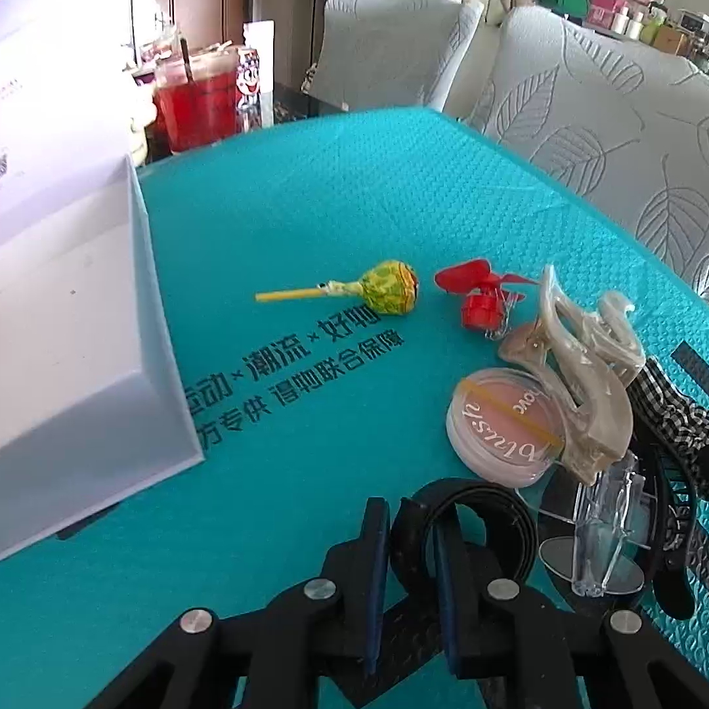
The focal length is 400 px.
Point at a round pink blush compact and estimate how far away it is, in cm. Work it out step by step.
Location: (505, 426)
Edge pixels: (457, 385), (550, 464)
Size in pixels = sqrt((550 - 457)**2 + (464 - 385)**2) = 122 px
Actual size ~ 4.8 cm
Distance = focal length * actual size / size in pixels = 400 * 4.8 / 122 = 15.7 cm
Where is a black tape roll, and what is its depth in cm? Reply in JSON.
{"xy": [512, 536], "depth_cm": 11.6}
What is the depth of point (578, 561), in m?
0.127
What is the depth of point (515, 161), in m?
0.305
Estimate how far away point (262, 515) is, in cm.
13.7
